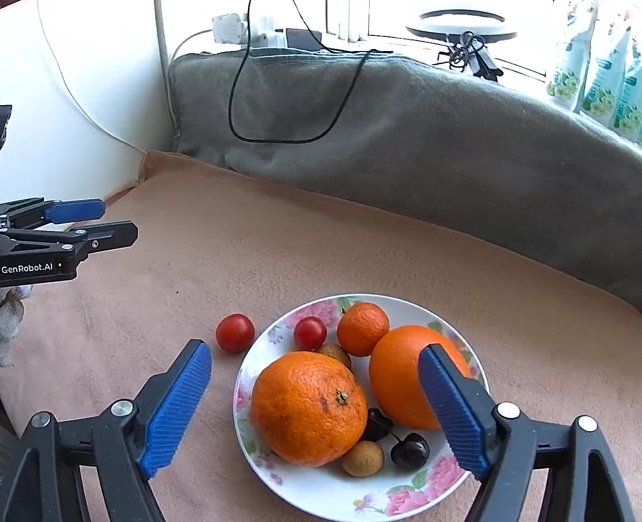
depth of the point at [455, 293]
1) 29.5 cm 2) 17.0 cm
1

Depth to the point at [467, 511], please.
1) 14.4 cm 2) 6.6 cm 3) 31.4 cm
1

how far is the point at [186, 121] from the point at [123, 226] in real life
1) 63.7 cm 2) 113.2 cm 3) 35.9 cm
3

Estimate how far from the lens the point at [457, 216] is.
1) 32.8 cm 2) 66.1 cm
1

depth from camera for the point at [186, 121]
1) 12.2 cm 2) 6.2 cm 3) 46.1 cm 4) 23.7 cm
3

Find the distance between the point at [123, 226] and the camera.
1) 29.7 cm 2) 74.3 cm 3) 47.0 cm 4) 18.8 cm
4

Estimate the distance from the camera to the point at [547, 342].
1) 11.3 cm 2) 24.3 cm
2

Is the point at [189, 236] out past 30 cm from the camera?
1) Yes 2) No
1

